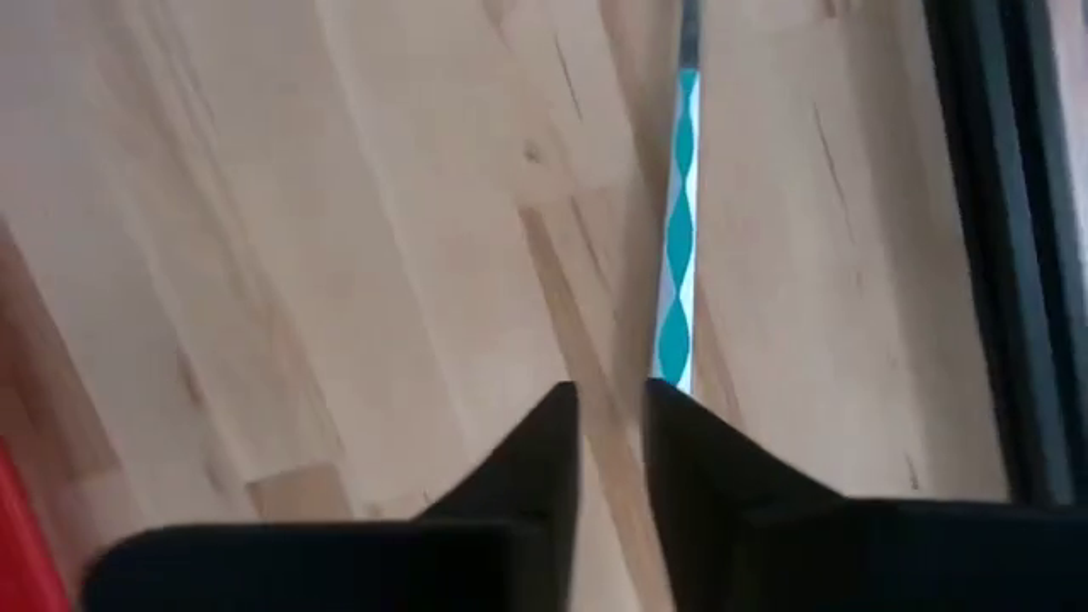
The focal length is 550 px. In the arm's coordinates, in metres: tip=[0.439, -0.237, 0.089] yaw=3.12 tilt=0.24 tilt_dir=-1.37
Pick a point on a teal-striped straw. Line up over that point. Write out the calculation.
Teal-striped straw: pixel (674, 334)
Going straight down, the gripper lands at: (599, 329)
Gap right in the picture ≈ 0.025 m
Gap up in the picture ≈ 0.000 m
Picture right, in the arm's axes = (cos(yaw), sin(yaw)) = (cos(3.12), sin(3.12)) = (-1.000, 0.022)
Picture up, in the arm's axes = (-sin(yaw), cos(yaw)) = (-0.022, -1.000)
Move = gap right × picture right + gap up × picture up = 0.025 × (-1.000, 0.022) + 0.000 × (-0.022, -1.000) = (-0.025, 0.001) m
Goal = tip + move = (0.439, -0.237) + (-0.025, 0.001) = (0.414, -0.236) m
Distance to move = √((-0.025)² + 0.001²) = 0.025 m
Lined up to begin with (within 0.02 m)? 0.025 ≥ 0.02, so no
